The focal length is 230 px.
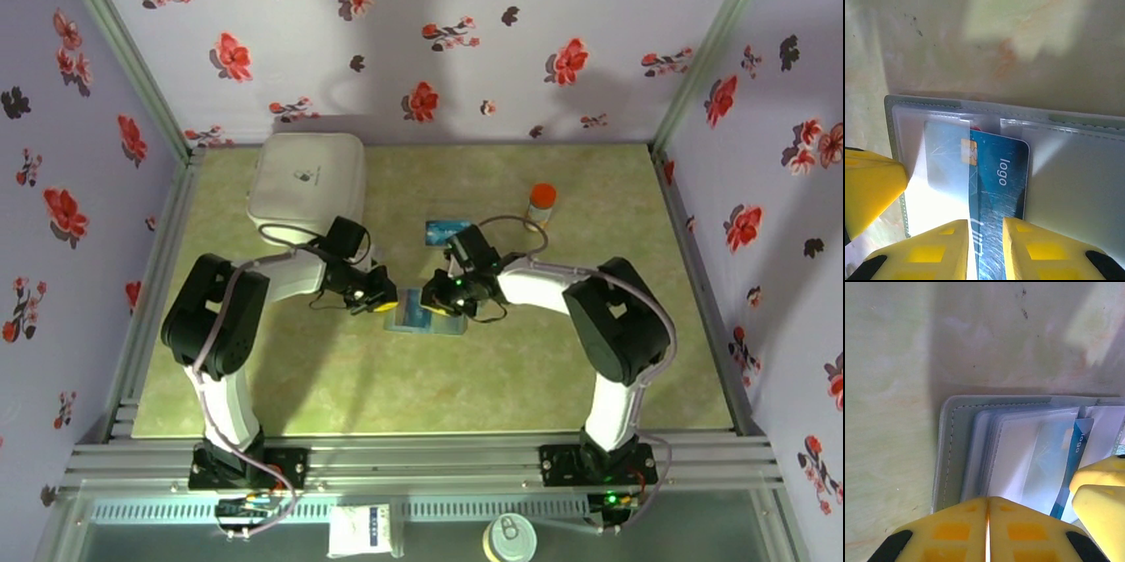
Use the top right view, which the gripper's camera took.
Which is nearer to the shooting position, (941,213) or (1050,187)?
(1050,187)

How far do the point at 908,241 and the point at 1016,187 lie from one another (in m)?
0.044

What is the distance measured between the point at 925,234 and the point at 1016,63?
0.069 m

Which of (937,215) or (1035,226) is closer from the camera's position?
(1035,226)

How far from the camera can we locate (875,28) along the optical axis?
0.424 ft

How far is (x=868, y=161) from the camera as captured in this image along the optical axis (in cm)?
12.2

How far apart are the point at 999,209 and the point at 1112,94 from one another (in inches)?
2.44

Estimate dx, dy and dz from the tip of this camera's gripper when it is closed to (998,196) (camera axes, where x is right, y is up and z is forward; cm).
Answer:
(0.6, 1.3, 0.3)

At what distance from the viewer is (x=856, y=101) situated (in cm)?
16.8

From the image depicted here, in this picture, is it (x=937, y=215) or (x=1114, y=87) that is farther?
(x=937, y=215)

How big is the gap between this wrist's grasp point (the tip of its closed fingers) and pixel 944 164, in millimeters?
36

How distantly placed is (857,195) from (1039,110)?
0.298 ft

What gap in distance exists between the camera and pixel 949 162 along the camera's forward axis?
107 mm

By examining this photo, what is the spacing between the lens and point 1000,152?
0.292 ft

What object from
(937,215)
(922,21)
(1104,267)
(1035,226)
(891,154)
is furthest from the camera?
(891,154)

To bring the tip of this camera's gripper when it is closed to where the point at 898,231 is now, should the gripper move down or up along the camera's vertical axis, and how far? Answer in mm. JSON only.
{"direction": "down", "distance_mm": 41}

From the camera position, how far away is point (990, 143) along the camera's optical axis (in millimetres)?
90

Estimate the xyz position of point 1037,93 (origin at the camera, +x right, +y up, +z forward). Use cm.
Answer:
(1.9, 1.7, 8.2)

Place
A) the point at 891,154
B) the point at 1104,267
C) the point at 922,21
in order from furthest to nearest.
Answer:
the point at 891,154
the point at 922,21
the point at 1104,267

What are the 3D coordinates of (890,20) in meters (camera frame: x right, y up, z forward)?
(-0.050, 0.063, 0.119)

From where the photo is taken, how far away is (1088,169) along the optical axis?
0.075 m

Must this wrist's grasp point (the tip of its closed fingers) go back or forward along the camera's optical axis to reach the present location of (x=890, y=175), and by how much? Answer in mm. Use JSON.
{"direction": "forward", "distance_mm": 28}

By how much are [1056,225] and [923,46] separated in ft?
0.328

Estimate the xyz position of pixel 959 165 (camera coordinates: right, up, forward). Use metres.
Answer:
(-0.012, -0.012, 0.104)

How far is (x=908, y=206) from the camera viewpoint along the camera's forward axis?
0.149 metres

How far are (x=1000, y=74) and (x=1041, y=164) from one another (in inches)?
1.48

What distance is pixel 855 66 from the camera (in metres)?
0.155
